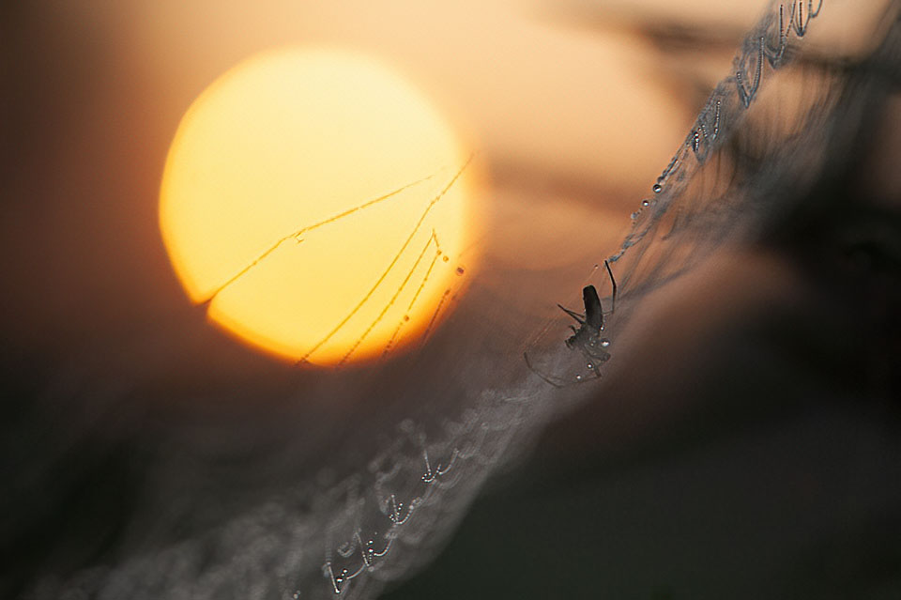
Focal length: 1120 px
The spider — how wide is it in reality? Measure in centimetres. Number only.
0.7
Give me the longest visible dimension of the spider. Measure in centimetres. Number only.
1.4
